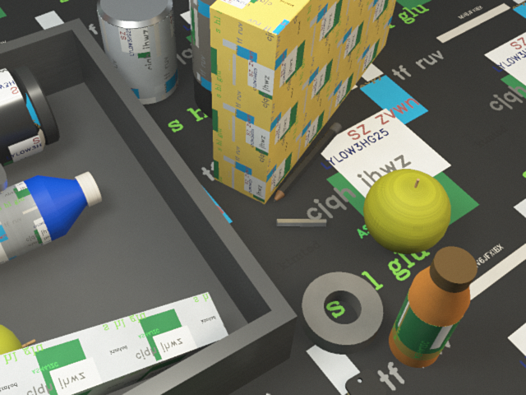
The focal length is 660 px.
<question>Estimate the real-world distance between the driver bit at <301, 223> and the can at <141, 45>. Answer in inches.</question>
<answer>9.2</answer>
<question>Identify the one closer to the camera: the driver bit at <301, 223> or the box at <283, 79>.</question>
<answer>box</answer>
